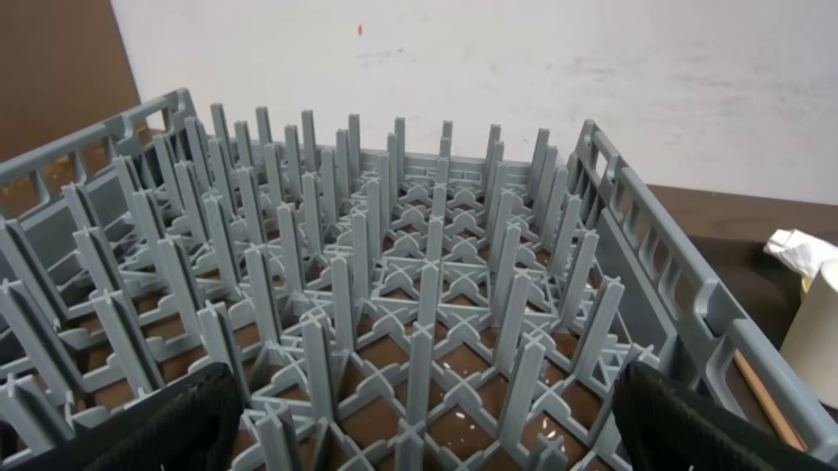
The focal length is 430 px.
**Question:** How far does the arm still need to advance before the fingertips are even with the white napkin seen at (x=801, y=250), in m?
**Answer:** 0.259 meters

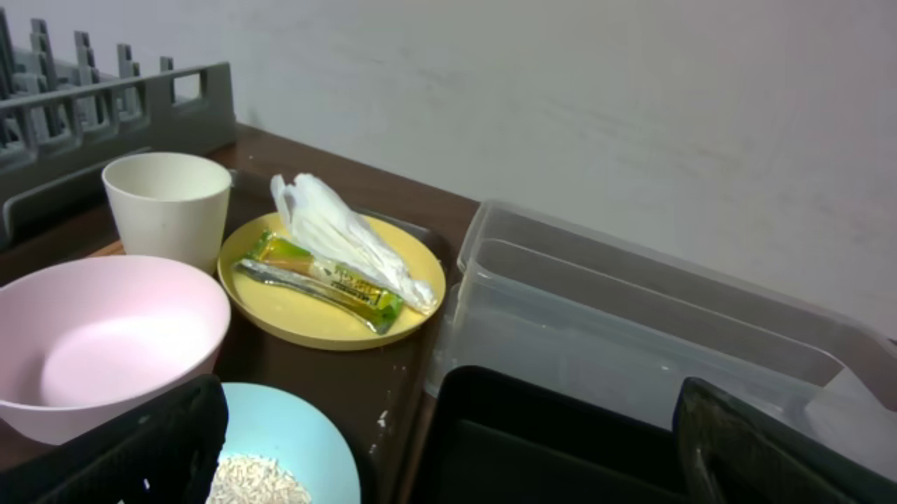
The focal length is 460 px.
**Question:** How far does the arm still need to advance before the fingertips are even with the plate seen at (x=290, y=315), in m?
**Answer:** 0.220 meters

